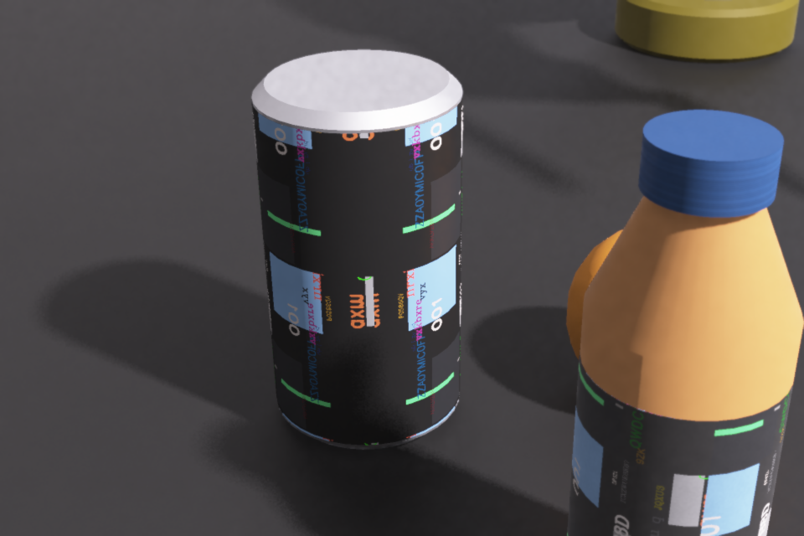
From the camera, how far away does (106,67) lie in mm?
751

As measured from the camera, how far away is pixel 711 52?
731 millimetres

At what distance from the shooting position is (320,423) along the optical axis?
38.5 centimetres

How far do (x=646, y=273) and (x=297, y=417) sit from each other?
6.72 inches

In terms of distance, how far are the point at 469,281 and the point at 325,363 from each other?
134 mm

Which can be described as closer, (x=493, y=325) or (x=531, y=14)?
(x=493, y=325)

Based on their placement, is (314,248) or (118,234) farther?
(118,234)

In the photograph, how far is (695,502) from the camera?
268mm

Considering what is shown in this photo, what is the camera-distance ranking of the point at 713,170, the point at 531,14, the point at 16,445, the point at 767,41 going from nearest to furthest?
the point at 713,170 < the point at 16,445 < the point at 767,41 < the point at 531,14

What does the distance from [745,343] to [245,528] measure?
0.17m

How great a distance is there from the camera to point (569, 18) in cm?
83.2

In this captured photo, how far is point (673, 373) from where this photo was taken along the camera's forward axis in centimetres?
25.3

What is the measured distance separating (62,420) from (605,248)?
20.1 cm

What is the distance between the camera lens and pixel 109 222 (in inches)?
21.58

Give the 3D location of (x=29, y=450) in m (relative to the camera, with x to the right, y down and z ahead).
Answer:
(-0.128, 0.063, 0.393)

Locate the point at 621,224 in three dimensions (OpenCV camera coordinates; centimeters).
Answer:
(10.3, -2.0, 53.7)

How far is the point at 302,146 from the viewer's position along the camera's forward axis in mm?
336
